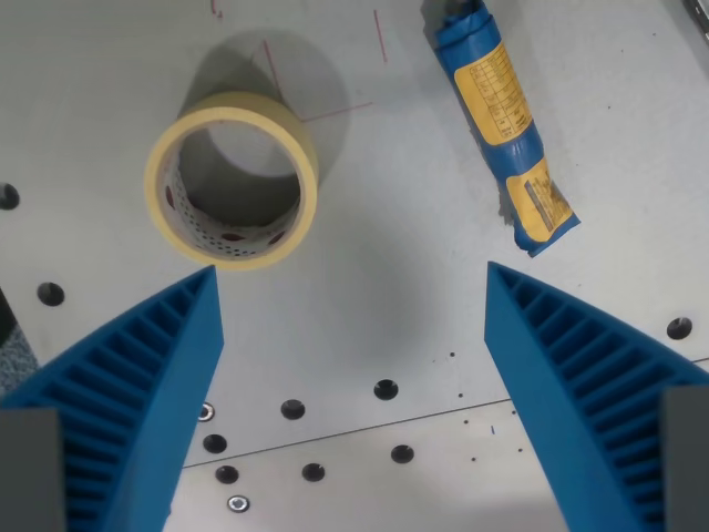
**Let me know the depth of the point at (x=649, y=147).**
16.4 inches

**Estimate depth: the point at (x=345, y=276).**
17.8 inches

**How far away from the viewer does the point at (x=546, y=252) sit?**
17.6 inches

